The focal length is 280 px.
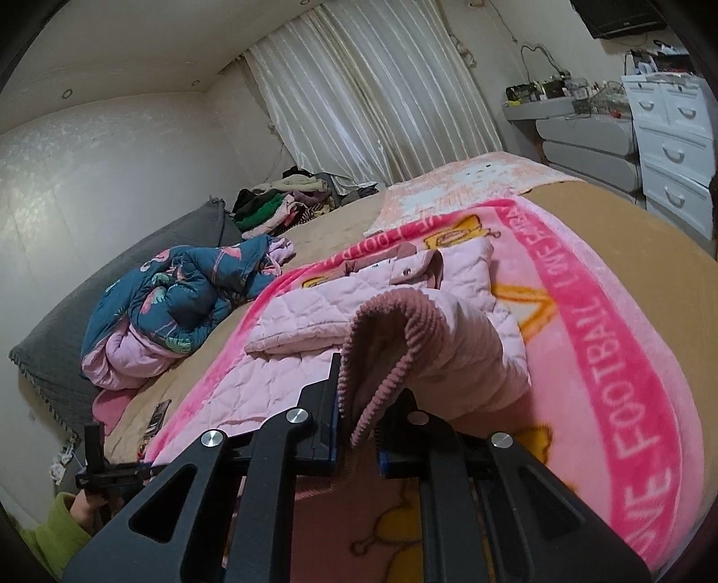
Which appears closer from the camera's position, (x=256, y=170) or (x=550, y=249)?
(x=550, y=249)

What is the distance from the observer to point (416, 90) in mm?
2122

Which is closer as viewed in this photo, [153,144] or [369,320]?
[369,320]

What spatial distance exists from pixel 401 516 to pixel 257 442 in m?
0.233

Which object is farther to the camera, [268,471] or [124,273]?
[124,273]

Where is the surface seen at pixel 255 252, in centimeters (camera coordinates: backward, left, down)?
(-116.1, 45.3, -19.0)

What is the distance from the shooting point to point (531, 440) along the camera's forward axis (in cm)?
20.3

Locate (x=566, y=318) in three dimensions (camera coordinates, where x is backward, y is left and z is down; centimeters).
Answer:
(-29.0, -28.2, 3.1)

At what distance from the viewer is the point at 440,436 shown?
0.069 meters

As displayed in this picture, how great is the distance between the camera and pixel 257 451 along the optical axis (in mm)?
62

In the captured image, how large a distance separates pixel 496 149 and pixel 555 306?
2.677 meters

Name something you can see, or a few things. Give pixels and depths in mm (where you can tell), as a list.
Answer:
- grey pillow (61, 332)
- crumpled blue flowered quilt (180, 305): 933 mm
- blanket (606, 341)
- jacket (314, 314): 505 mm

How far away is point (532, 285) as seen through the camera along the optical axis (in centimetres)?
37.6

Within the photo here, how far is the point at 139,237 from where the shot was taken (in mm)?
1597

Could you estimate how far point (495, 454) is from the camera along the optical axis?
0.059 metres

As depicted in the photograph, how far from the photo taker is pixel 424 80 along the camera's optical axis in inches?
80.38

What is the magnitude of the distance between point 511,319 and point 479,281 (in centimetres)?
8.9

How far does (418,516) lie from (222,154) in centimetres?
340.6
